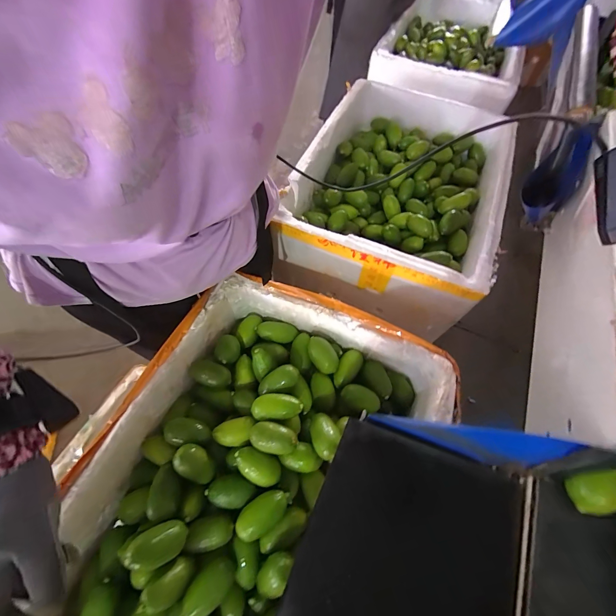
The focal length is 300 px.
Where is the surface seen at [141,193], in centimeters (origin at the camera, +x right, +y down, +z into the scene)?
(-10.3, -7.1, 18.8)

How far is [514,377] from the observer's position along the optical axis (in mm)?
1132

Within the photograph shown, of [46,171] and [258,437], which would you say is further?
[258,437]

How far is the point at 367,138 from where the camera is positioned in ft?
2.959

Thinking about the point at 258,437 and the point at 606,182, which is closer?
the point at 606,182

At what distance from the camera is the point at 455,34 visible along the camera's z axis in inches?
42.65

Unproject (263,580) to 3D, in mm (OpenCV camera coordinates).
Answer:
(-56, 348, 389)

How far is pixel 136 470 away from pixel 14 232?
43.9 cm

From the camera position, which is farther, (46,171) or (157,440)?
(157,440)

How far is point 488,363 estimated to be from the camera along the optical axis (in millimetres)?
1207

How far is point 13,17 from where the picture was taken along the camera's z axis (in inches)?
4.90

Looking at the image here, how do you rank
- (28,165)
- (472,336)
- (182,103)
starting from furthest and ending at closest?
(472,336) → (182,103) → (28,165)

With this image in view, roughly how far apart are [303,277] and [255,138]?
539mm

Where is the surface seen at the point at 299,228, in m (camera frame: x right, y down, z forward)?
(-0.017, -0.157, 0.601)

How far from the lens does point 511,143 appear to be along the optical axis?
2.400 ft

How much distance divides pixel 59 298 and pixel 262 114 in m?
0.333

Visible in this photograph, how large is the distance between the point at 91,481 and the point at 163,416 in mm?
121

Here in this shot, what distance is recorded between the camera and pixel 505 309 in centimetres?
120.3

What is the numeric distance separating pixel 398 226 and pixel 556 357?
1.579 ft

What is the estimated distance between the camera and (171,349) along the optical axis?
48.0cm

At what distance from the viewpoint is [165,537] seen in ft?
1.268

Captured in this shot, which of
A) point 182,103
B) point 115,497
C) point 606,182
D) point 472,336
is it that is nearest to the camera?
point 182,103

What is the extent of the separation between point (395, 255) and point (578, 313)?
0.301 m
